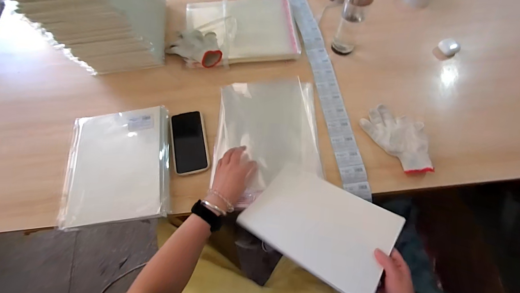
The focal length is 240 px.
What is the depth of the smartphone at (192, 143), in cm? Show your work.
Opposite edges: (184, 112), (193, 174)
Real span across the view ~ 15.3 cm
Span in pixels = sqrt((193 - 184)**2 + (174 - 112)**2) = 63 px
Distance = focal length * real span / span in pixels = 240 * 15.3 / 63 = 58.3 cm
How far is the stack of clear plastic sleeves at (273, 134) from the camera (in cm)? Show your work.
Opposite edges: (246, 83), (246, 207)
Real span across the view ~ 31.3 cm
Span in pixels = 207 - 83 = 124 px
Distance = focal length * real span / span in pixels = 240 * 31.3 / 124 = 60.6 cm
